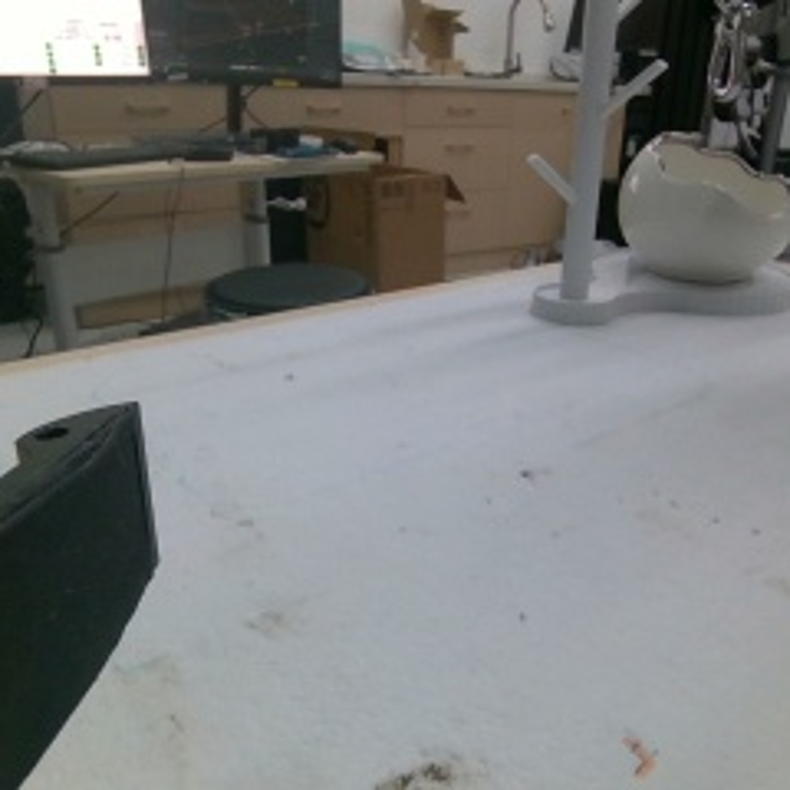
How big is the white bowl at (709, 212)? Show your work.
Physical size ~ 12.4 cm
Edges: (625, 186), (780, 249)
Size in the image = sqrt((780 - 625)**2 + (249 - 186)**2) = 167 px
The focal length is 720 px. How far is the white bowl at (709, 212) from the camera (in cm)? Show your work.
Distance = focal length * physical size / size in the image = 720 * 12.4 / 167 = 53.5 cm
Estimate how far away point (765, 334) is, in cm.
48.4
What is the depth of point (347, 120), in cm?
259.9
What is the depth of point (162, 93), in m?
2.26
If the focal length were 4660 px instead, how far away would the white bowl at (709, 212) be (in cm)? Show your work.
Distance = focal length * physical size / size in the image = 4660 * 12.4 / 167 = 346.0 cm
